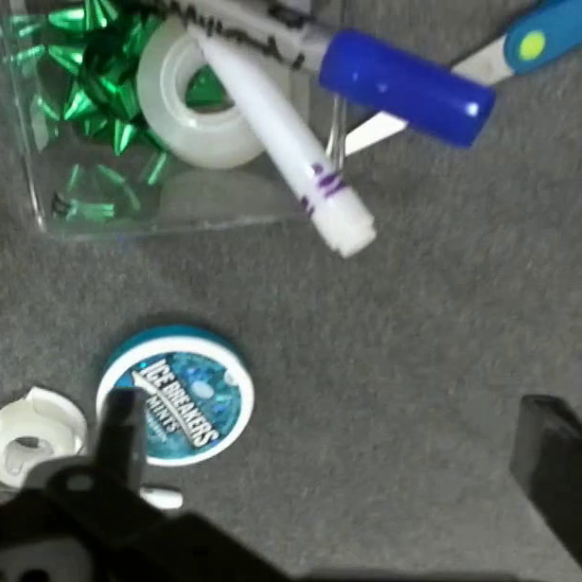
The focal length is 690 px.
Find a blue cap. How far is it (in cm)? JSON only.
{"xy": [386, 79], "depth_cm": 18.9}
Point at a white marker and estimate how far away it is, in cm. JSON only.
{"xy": [341, 216], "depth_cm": 21.1}
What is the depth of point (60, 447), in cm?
34.9
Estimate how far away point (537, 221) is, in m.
0.329
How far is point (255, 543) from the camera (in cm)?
43.3
